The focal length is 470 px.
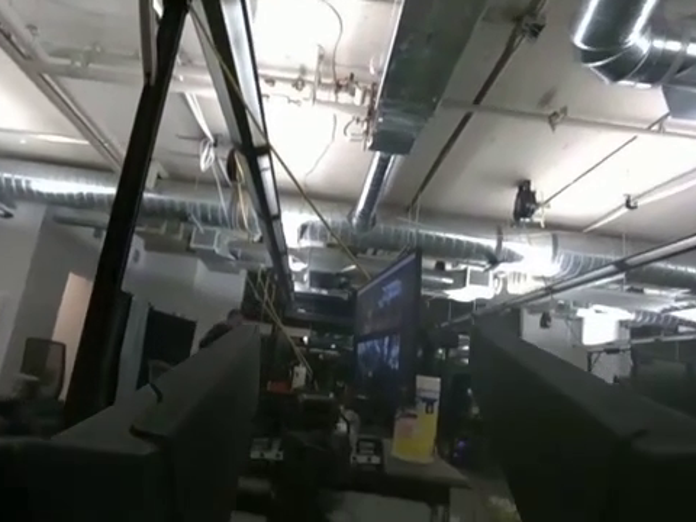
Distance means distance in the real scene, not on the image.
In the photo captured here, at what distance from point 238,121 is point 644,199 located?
3574 mm

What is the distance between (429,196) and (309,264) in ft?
5.361

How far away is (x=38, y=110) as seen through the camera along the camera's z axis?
3.761 m

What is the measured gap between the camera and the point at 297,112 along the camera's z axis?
3416 mm

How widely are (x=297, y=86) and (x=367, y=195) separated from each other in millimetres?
1365

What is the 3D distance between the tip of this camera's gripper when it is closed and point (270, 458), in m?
0.552

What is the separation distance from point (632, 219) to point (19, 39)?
17.382 ft

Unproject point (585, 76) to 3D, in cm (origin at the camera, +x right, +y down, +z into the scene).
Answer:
(144.9, -113.3, 293.7)

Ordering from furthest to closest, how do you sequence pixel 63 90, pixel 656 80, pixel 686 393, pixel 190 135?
pixel 686 393
pixel 190 135
pixel 63 90
pixel 656 80

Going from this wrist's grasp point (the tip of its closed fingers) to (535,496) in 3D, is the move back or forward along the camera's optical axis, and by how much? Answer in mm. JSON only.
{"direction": "back", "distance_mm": 28}

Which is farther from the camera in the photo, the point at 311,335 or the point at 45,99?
the point at 311,335

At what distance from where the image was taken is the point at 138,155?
2.792 feet

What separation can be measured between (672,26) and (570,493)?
267.9cm

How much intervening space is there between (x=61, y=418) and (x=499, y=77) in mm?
3039

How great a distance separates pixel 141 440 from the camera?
0.055 m

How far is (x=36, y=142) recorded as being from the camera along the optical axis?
167.08 inches

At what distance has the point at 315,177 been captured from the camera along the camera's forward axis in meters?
4.384

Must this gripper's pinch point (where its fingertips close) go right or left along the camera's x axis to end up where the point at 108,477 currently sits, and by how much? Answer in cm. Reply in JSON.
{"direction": "left", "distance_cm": 2.7}

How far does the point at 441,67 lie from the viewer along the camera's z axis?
7.684 ft

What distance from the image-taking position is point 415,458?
120.2 cm

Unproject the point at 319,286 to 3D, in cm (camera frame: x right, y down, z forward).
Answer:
(-33.6, 29.6, 544.7)

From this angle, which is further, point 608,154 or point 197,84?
point 608,154

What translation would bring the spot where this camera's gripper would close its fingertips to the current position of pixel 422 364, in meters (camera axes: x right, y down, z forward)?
(0.188, 0.252, 1.125)

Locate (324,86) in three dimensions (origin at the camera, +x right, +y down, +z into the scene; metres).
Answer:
(-0.161, -1.146, 3.079)

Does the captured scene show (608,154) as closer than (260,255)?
Yes

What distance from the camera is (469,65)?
2945mm

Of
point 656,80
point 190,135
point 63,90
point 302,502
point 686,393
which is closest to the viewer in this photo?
point 302,502
